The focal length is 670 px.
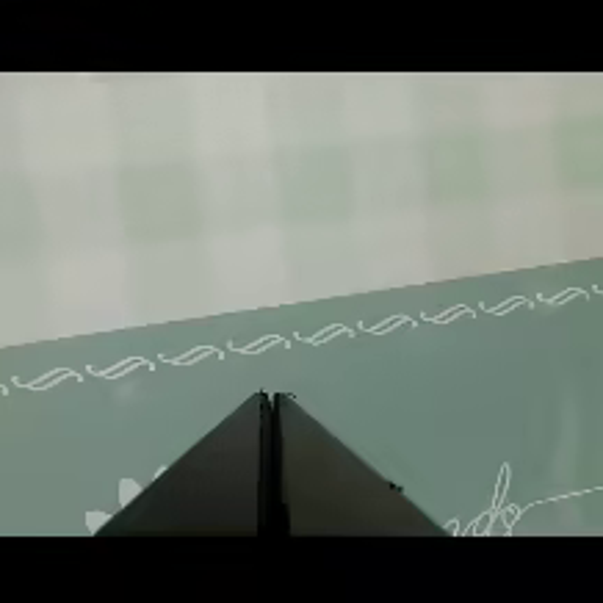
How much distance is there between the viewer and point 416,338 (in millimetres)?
359

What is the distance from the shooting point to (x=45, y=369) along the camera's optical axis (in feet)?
1.037

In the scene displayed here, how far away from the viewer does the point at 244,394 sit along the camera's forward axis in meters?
0.339

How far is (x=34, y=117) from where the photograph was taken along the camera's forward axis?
0.308 meters

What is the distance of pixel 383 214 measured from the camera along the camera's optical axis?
351 millimetres

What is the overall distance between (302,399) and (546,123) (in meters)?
0.201

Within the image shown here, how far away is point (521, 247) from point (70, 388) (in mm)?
249

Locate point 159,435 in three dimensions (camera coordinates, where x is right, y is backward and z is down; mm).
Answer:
(-71, -330, 67)

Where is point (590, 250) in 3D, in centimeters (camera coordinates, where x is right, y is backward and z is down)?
(16.3, -38.0, -2.9)

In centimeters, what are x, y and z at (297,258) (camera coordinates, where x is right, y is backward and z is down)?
(-0.2, -34.2, -2.2)

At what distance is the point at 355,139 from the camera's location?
34.5 centimetres

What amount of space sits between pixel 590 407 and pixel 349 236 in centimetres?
17.3

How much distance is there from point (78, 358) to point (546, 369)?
25.3 centimetres

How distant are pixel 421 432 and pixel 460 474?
0.110 feet

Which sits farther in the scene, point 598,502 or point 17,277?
point 598,502

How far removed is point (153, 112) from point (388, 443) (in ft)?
0.686

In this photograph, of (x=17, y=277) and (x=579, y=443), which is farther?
(x=579, y=443)

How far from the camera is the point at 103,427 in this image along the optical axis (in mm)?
323

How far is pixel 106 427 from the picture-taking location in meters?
0.324

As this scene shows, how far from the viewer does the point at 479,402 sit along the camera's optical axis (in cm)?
36.9
